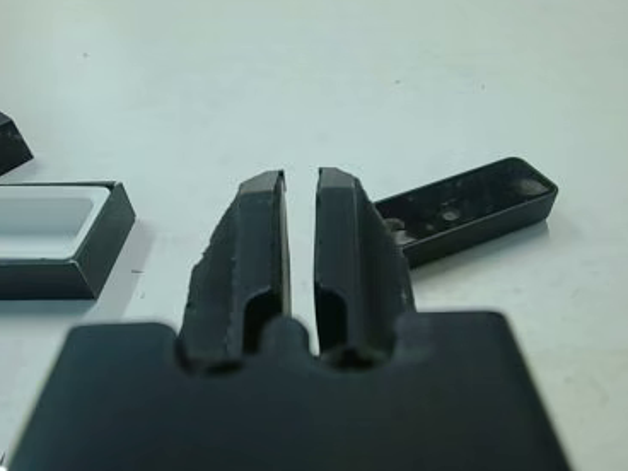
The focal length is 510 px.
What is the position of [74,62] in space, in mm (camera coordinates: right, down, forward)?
(-175, -127, 358)

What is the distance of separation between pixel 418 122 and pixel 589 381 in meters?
0.153

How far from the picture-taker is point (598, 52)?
303mm

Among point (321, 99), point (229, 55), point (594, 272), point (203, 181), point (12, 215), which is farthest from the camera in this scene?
point (229, 55)

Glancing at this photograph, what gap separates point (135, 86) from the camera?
324 mm

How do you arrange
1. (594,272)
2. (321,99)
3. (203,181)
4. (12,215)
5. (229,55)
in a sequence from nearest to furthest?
(594,272), (12,215), (203,181), (321,99), (229,55)

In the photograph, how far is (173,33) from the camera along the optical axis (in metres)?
0.382

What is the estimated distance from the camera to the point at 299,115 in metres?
0.281

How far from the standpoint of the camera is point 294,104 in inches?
11.43

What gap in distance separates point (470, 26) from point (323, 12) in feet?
0.368

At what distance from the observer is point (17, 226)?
0.217 meters

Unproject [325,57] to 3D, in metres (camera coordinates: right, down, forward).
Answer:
(0.007, -0.119, 0.331)

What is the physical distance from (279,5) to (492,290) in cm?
31.5

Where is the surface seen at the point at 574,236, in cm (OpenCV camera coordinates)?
(10.1, 0.0, 20.1)

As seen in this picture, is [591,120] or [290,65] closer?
[591,120]

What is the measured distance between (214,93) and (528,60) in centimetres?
19.2

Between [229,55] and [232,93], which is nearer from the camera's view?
[232,93]

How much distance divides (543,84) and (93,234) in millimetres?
247

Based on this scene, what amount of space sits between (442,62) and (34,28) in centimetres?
34.4

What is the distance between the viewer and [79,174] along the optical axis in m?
0.257

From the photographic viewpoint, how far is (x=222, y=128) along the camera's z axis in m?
0.279

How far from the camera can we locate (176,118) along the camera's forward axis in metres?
0.289

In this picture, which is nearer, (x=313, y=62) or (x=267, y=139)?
(x=267, y=139)
